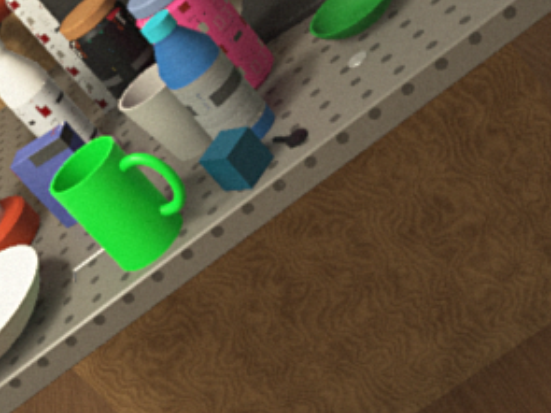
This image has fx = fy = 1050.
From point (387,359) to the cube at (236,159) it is 43 inches.
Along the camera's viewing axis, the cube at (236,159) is 35 inches out.
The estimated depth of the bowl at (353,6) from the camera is 40 inches.
